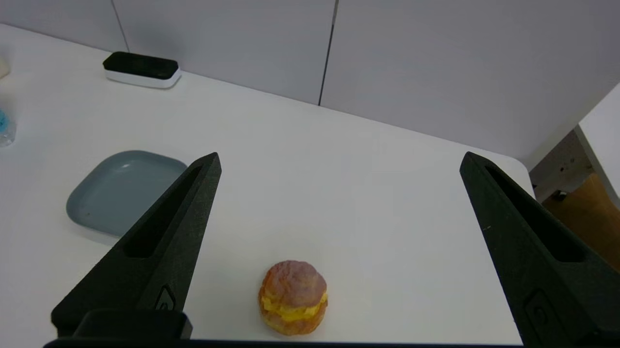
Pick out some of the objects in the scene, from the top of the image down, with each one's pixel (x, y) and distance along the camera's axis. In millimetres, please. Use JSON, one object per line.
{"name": "clear plastic bottle", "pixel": [7, 127], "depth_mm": 453}
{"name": "gray plate", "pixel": [111, 198], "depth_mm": 418}

